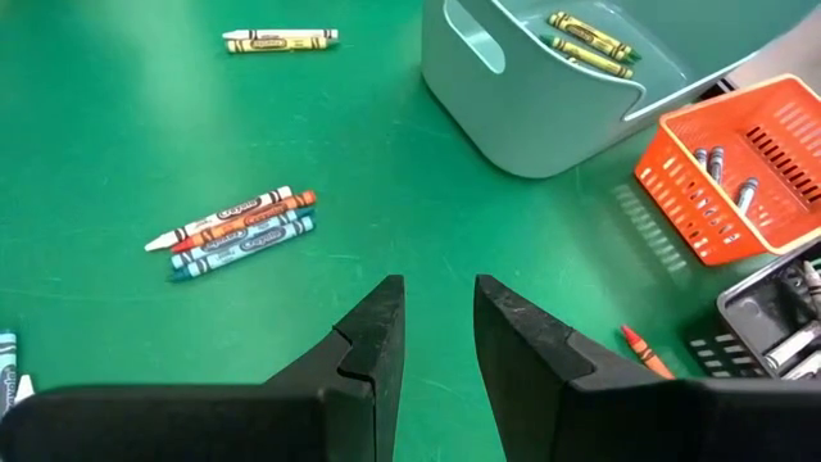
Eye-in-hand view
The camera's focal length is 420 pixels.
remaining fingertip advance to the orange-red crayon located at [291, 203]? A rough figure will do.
0.17 m
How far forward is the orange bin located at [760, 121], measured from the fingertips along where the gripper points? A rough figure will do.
0.27 m
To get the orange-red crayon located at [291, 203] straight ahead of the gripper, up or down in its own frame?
Down
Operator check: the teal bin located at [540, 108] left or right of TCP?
Right
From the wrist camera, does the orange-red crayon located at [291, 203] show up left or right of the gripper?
Left
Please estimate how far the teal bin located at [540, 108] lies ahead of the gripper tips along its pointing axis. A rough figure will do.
0.15 m
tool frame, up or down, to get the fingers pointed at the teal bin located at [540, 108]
Up
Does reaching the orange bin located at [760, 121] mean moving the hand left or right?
Right
